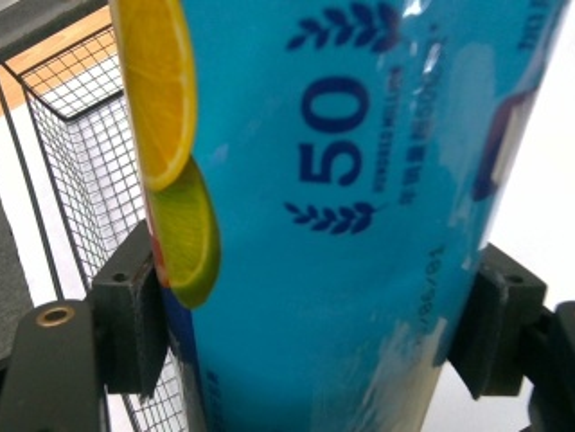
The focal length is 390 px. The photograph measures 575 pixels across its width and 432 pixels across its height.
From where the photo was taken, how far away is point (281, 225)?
2.01 inches

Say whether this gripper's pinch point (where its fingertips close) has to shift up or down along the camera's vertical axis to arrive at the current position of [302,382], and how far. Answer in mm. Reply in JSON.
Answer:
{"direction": "down", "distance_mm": 19}

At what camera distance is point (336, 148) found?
4.6 centimetres

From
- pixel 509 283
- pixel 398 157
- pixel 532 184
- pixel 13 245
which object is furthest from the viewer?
pixel 13 245

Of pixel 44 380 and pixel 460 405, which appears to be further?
pixel 460 405

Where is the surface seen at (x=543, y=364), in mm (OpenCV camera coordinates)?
(43, 25, 70)

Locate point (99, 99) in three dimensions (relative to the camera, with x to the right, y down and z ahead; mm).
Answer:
(-203, -125, 404)

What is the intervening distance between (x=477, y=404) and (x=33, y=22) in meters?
1.643

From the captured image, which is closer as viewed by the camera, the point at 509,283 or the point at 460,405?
the point at 509,283

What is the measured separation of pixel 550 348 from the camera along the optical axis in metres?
0.068

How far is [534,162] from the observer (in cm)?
34.9

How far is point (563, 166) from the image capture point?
0.346m

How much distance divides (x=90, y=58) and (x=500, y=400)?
50.4 centimetres

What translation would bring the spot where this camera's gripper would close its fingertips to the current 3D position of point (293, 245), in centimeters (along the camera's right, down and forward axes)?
(0.1, -0.4, -6.2)

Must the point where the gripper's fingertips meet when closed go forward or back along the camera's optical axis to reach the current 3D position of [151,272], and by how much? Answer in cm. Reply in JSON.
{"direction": "back", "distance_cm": 4.1}

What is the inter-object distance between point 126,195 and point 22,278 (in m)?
0.936

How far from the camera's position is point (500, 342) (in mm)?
74

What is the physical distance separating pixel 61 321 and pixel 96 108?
40.3 cm

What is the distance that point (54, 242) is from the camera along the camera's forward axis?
0.362 meters

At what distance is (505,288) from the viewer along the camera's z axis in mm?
72

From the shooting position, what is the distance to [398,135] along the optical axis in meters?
0.047

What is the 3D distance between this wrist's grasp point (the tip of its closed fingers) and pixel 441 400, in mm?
251

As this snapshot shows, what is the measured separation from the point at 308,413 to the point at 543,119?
386mm

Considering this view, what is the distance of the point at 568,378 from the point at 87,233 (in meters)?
0.336

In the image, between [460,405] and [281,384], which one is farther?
[460,405]

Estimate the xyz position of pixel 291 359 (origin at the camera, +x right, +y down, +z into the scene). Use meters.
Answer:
(0.001, 0.022, 0.061)

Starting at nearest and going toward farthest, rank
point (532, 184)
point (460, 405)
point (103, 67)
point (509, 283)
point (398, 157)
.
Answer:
point (398, 157) → point (509, 283) → point (460, 405) → point (532, 184) → point (103, 67)
